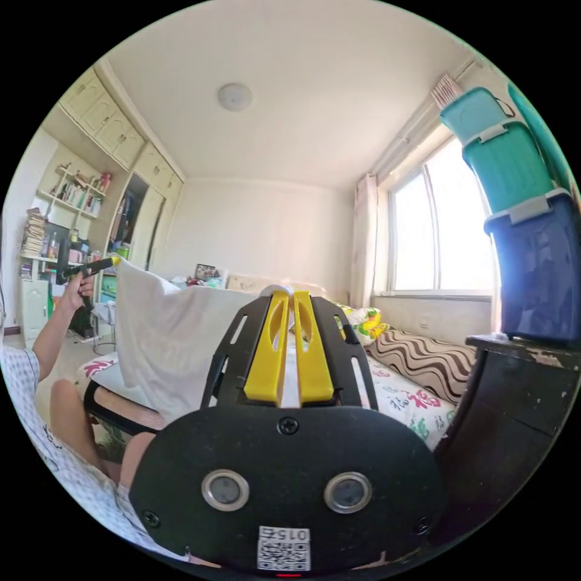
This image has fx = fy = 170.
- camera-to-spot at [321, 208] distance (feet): 9.4
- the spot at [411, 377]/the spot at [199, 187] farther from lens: spot at [199, 187]
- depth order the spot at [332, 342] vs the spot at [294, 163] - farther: spot at [294, 163]
